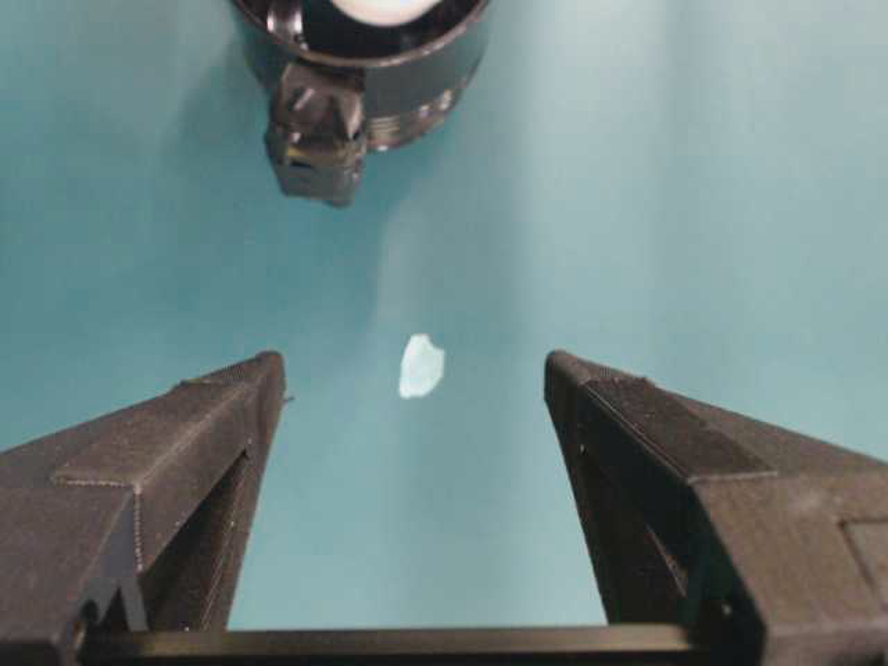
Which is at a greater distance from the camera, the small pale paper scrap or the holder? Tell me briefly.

I think the small pale paper scrap.

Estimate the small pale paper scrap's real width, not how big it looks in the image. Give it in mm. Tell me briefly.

My estimate is 13 millimetres.

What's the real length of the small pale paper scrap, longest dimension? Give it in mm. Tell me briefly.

I'd guess 19 millimetres.

